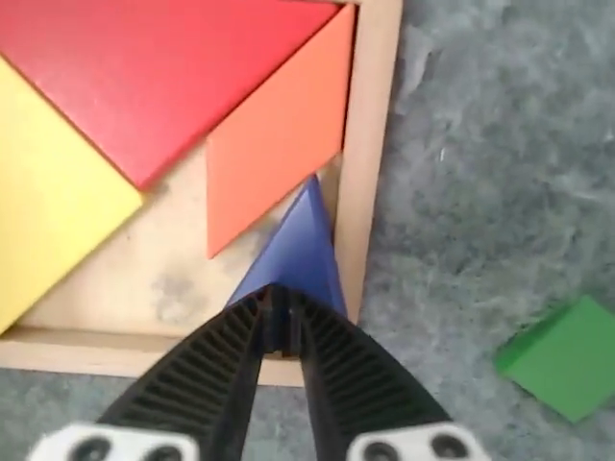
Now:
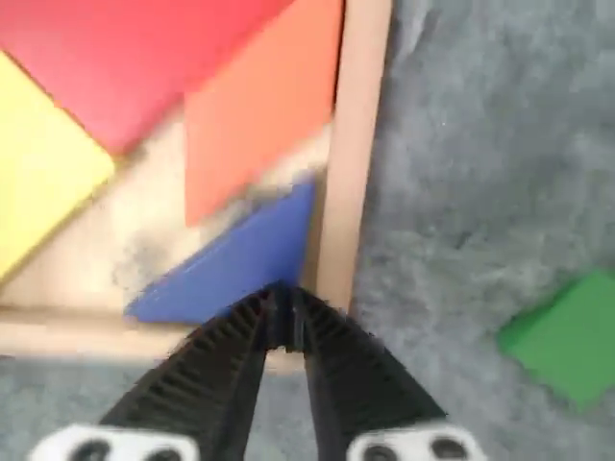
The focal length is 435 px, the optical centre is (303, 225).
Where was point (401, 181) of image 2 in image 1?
[403, 212]
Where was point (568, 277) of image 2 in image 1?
[559, 303]
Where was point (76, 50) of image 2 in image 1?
[109, 98]
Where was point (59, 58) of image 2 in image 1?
[93, 105]
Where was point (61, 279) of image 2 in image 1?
[89, 301]
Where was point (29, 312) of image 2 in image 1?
[58, 331]
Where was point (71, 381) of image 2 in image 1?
[95, 394]
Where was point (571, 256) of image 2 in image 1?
[563, 282]
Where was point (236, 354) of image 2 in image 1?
on the gripper
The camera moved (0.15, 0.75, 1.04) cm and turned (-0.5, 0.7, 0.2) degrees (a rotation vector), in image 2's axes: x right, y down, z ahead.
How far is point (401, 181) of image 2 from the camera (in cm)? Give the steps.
In image 1: (403, 212)
Lens distortion: small
Corrected for the turn = (403, 212) rotated by (0.5, -0.7, -0.2) degrees = (397, 208)
Disparity in y = 208 - 181 = 27 px
Pixels from centre = 208 - 225 = -17 px
Depth = (focal length * move down - pixels from centre * move ahead) / disparity = (435 * 0.75 - (-17) * 1.04) / 27 = (326.25 - (-17.68)) / 27 = 343.93 / 27 = 12.7 cm
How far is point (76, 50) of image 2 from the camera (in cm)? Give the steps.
In image 1: (109, 98)
Lens distortion: small
Corrected for the turn = (109, 98) rotated by (0.5, -0.7, -0.2) degrees = (102, 94)
Disparity in y = 94 - 50 = 44 px
Pixels from centre = 94 - 225 = -131 px
Depth = (focal length * move down - pixels from centre * move ahead) / disparity = (435 * 0.75 - (-131) * 1.04) / 44 = (326.25 - (-136.24)) / 44 = 462.49 / 44 = 10.5 cm
